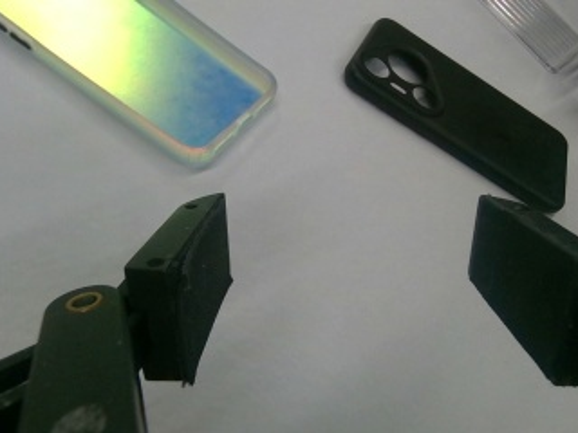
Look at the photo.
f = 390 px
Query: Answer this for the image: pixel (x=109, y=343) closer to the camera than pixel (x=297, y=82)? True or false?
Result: true
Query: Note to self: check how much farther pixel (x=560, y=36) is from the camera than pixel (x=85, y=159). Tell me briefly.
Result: by 18.3 centimetres
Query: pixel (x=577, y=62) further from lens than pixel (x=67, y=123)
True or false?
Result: true
